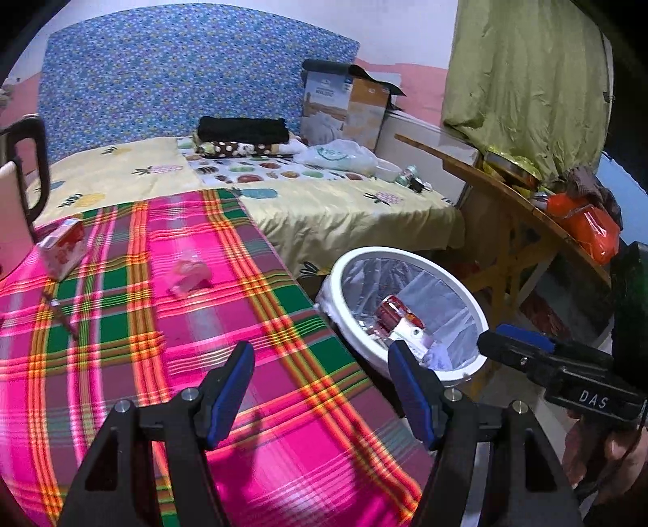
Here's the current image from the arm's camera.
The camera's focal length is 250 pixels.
Tell which is farther away: the point at column 352, row 162 or the pink plaid cloth at column 227, row 324.
Answer: the point at column 352, row 162
What depth does the camera see the yellow fruit-print sheet at column 344, row 210 at?
Answer: 0.701 m
Find the distance between the red can at column 388, row 316 and the camera.
Answer: 0.399 m
Which is the more faraway one, the white trash bin at column 404, row 256 or the point at column 400, row 364?
Answer: the white trash bin at column 404, row 256
How far does the camera sit from the wooden table at column 506, row 202?
Answer: 0.496 m
Depth order question: does the cardboard box at column 344, row 109 come after the crumpled pink wrapper at column 188, row 275 going away from the camera? Answer yes or no.
Answer: yes
Which is closer to the camera if you compare the point at column 199, row 149 and the point at column 275, row 93?
Answer: the point at column 199, row 149
Would the point at column 355, row 253 be farther from the viewpoint than the point at column 353, row 447? Answer yes or no.
Answer: yes
